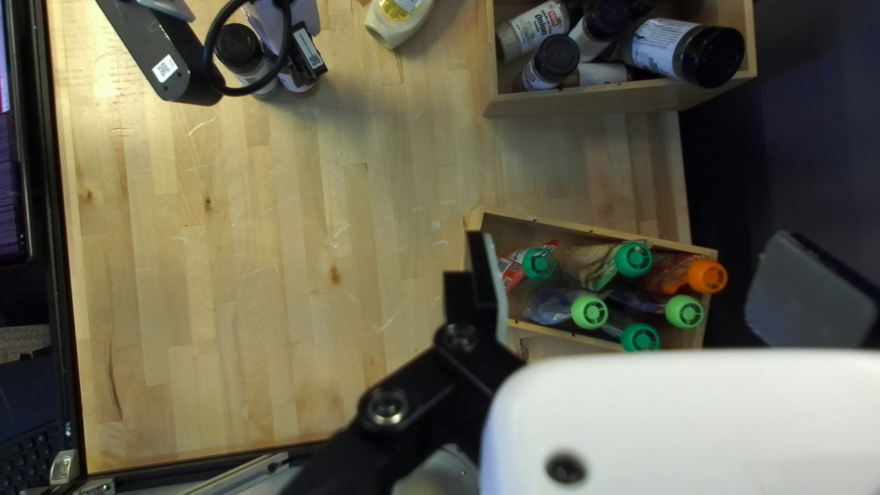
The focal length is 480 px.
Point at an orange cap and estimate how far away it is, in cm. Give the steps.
Location: (707, 274)
Edges: (707, 259), (707, 293)
Span in the image = 293 − 259 = 34 px
True span ≈ 3.2 cm
Depth = focal length × true span ÷ span in the image = 480 × 3.2 ÷ 34 = 45.2 cm
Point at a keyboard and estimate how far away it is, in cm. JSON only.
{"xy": [29, 453], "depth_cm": 55.8}
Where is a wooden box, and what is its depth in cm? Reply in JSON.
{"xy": [652, 95], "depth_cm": 55.6}
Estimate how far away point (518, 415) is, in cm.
8.2
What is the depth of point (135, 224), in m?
0.571
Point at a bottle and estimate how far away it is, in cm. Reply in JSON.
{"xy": [692, 52], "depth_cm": 45.3}
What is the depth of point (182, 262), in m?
0.575
